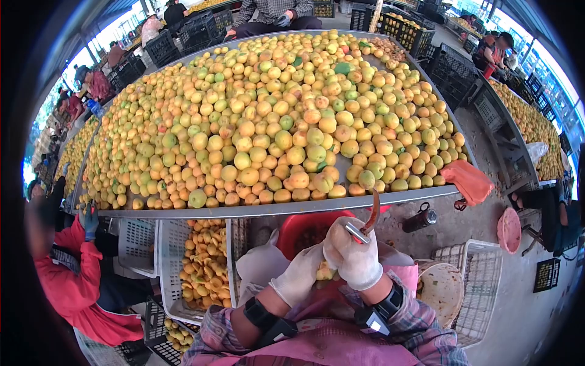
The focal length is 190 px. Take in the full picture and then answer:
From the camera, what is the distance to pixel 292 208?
431 millimetres

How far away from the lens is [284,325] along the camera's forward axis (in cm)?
22.7

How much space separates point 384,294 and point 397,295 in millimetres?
29

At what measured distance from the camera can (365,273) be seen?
218mm

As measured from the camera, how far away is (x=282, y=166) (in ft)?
1.614

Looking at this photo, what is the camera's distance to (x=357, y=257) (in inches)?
8.27

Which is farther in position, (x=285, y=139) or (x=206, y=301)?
(x=206, y=301)

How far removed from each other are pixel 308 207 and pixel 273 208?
83 millimetres

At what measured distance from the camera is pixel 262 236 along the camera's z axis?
816 millimetres

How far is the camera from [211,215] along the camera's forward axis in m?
0.429

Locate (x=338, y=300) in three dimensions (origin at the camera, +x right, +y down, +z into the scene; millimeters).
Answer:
(73, 275, 381)

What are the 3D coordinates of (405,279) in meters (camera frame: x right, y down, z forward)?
(0.217, 0.211, 0.337)

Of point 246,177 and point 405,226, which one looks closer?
point 246,177

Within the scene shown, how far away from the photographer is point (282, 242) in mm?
592

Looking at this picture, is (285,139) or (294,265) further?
(285,139)

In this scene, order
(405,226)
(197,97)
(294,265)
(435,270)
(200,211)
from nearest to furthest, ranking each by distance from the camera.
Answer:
(294,265) < (200,211) < (197,97) < (435,270) < (405,226)

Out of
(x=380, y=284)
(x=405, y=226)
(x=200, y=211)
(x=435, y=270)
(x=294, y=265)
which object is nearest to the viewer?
(x=380, y=284)

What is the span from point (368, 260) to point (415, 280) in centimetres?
25.5

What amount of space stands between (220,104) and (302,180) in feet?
1.375

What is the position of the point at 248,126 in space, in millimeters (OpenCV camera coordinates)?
(-169, -164, 496)

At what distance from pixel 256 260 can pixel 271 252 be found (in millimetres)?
38

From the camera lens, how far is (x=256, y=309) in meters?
0.245

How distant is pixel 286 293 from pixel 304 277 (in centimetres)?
4.0
